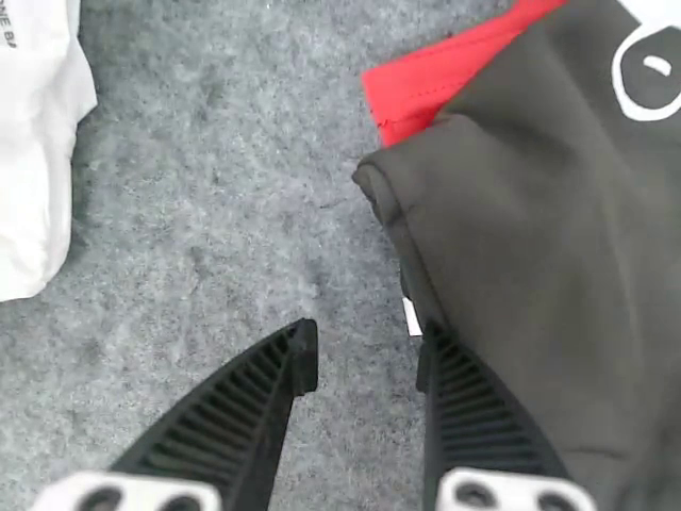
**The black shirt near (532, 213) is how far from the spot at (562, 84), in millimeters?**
Close to 35 mm.

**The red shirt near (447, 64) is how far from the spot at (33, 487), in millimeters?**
Close to 222 mm.

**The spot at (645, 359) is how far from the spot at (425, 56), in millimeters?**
Close to 113 mm.

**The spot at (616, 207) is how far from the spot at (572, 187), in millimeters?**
Close to 14 mm.

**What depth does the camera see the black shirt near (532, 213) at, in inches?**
That's 4.9 in.

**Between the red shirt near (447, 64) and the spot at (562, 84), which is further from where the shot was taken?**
The red shirt near (447, 64), it's more distant.

